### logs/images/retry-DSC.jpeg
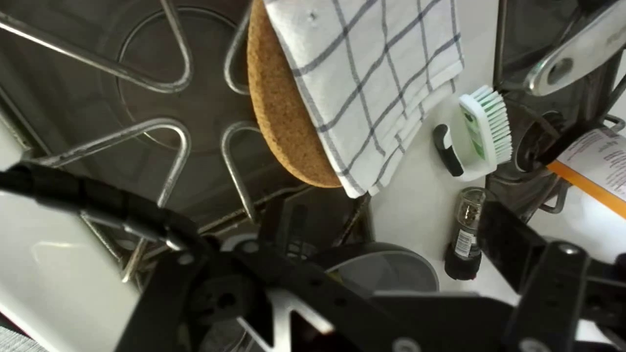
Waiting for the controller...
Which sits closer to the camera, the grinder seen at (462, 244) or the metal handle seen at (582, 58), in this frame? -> the metal handle
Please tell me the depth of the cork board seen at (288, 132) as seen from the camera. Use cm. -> ~21.7 cm
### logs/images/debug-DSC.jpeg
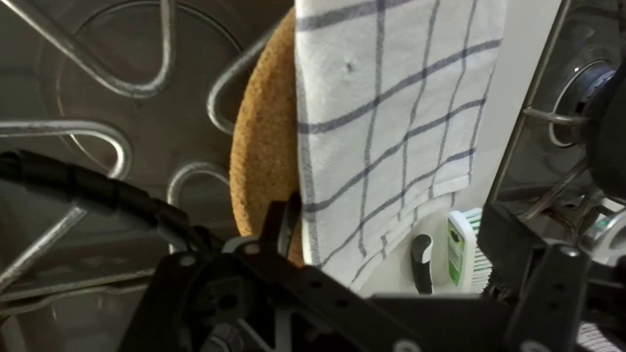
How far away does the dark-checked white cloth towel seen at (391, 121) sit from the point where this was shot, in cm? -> ~17.6 cm
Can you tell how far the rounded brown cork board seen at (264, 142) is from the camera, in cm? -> ~14.7 cm
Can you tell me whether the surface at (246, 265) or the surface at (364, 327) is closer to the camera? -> the surface at (364, 327)
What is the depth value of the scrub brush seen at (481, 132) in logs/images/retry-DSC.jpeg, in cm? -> ~34.0 cm
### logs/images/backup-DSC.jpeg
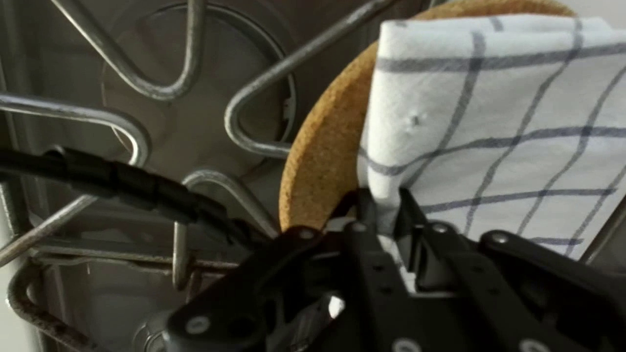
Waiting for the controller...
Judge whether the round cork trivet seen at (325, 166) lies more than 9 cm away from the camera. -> yes
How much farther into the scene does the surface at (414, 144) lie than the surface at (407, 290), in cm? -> ~5.0 cm
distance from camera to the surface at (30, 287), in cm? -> ~23.9 cm
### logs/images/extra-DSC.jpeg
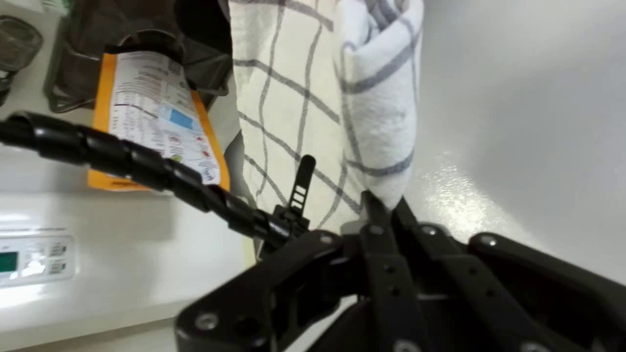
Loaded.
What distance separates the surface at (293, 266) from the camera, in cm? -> ~10.5 cm
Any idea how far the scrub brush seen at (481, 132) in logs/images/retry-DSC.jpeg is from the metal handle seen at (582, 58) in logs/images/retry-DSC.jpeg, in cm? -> ~13.6 cm
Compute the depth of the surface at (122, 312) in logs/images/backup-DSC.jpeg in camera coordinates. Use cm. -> ~27.3 cm
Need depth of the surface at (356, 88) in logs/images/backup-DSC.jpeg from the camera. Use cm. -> ~14.0 cm
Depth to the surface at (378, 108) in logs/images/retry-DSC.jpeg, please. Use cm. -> ~25.0 cm
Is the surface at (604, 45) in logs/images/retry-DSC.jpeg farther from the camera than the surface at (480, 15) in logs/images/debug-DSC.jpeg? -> yes
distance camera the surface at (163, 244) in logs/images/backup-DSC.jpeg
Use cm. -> ~24.1 cm
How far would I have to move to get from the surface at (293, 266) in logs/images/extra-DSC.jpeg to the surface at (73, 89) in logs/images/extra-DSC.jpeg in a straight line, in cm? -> ~49.4 cm
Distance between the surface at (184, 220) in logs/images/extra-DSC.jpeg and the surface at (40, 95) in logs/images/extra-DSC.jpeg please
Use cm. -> ~25.3 cm
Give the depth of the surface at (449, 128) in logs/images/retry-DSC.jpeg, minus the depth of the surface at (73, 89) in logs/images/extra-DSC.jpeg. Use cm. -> -11.7 cm
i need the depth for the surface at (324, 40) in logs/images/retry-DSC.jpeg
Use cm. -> ~19.0 cm
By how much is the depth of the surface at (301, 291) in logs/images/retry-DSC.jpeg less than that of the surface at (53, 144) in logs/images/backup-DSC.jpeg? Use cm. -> 11.5 cm
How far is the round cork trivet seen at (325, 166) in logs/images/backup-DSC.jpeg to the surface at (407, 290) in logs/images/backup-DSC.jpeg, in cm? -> ~7.6 cm
